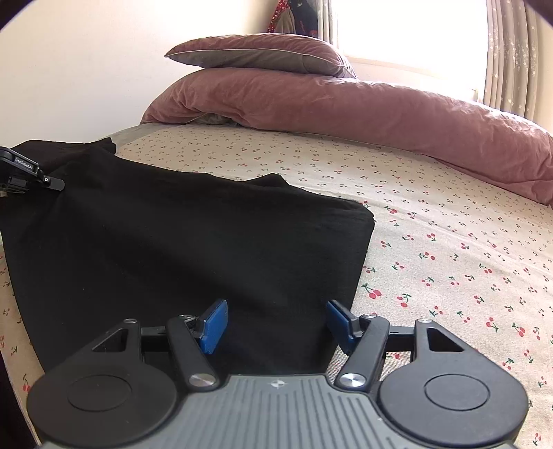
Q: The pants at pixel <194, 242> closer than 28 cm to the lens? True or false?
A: true
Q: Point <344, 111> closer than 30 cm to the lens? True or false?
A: false
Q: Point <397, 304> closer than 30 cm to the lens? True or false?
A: true
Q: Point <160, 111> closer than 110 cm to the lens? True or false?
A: true
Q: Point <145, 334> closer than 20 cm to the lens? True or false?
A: true
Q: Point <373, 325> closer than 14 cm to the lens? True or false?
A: true
